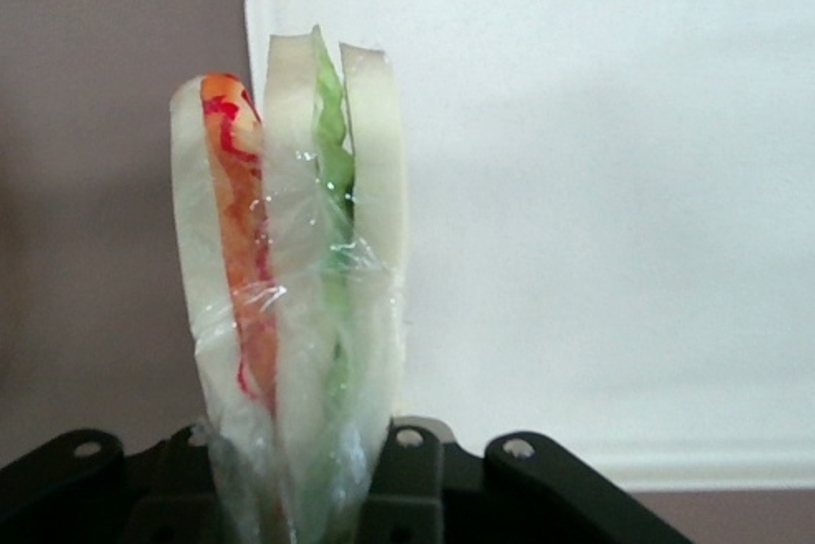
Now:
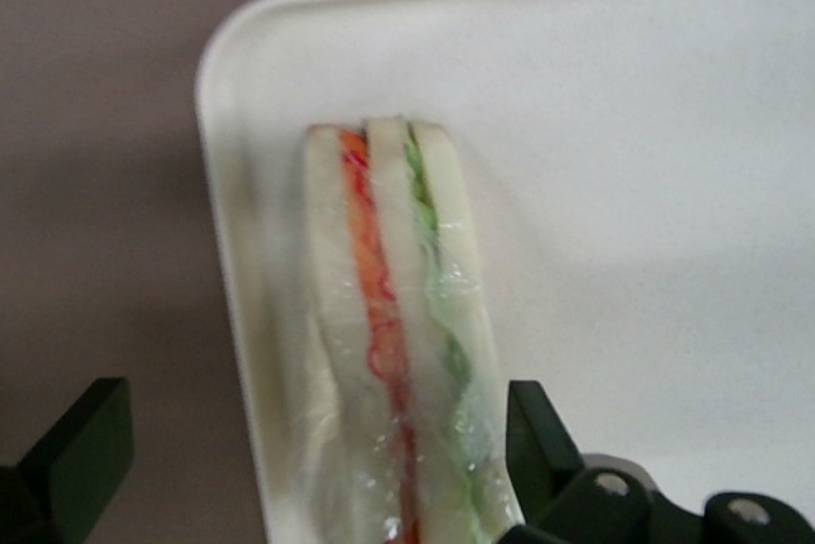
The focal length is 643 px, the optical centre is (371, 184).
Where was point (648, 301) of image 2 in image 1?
[597, 184]
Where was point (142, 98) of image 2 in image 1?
[199, 6]
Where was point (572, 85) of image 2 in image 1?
[538, 3]
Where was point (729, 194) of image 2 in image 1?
[662, 96]
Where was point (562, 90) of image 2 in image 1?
[531, 7]
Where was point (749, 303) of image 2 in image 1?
[678, 188]
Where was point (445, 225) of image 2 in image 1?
moved
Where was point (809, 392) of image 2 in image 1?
[726, 265]
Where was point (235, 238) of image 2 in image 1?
hidden
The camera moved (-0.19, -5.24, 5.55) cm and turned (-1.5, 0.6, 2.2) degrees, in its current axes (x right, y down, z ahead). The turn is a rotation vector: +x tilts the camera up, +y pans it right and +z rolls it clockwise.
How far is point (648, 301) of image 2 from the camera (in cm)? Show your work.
Same point in image 1: (597, 184)
Lens distortion: small
Without the rotation = (597, 184) rotated by (1.5, -0.6, -2.2) degrees = (589, 159)
Disparity in y = 159 − 301 = -142 px
Pixels from centre = 159 − 184 = -25 px
Depth = (focal length × move down − pixels from centre × move ahead) ÷ disparity = (643 × (-5.24) − (-25) × 5.55) ÷ (-142) = (-3369.32 − (-138.75)) ÷ (-142) = -3230.57 ÷ (-142) = 22.8 cm
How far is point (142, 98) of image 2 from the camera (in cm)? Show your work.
Same point in image 1: (199, 6)
Lens distortion: small
Without the rotation = (199, 6) rotated by (1.5, -0.6, -2.2) degrees = (183, -6)
Disparity in y = -6 − 98 = -104 px
Pixels from centre = -6 − 184 = -190 px
Depth = (focal length × move down − pixels from centre × move ahead) ÷ disparity = (643 × (-5.24) − (-190) × 5.55) ÷ (-104) = (-3369.32 − (-1054.5)) ÷ (-104) = -2314.82 ÷ (-104) = 22.3 cm
